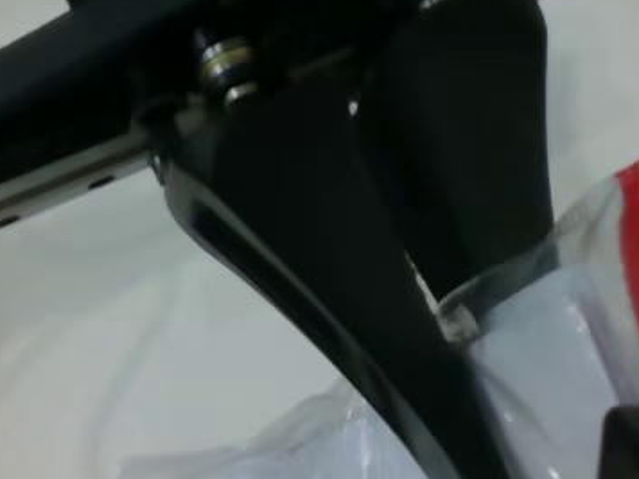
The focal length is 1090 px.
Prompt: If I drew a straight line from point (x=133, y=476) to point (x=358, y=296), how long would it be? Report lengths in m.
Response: Around 0.197 m, point to point.

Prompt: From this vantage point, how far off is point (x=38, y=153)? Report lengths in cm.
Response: That's 15.3 cm.

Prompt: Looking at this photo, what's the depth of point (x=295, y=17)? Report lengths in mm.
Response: Approximately 156 mm.

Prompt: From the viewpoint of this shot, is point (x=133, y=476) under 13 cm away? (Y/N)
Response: N

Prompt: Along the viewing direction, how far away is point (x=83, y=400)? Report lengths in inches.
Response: That's 13.8 in.

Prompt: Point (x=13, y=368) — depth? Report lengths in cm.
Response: Around 37.4 cm.

